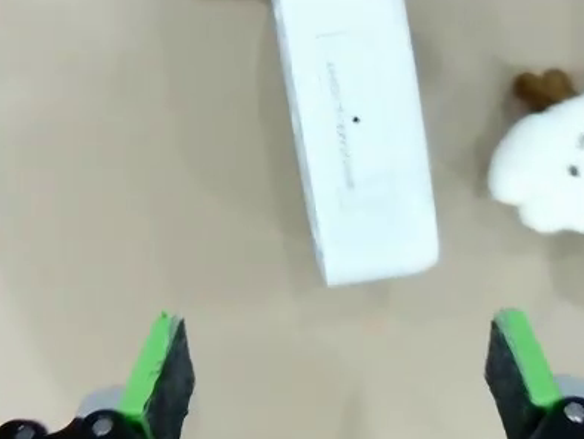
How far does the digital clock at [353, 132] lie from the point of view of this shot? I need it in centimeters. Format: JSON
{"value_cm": 19.5}
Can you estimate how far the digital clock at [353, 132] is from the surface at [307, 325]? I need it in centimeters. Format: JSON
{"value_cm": 12.8}
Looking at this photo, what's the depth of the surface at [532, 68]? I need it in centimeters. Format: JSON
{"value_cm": 26.8}
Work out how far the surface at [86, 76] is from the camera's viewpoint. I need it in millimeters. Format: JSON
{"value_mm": 248}
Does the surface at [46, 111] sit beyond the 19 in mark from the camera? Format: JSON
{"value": false}
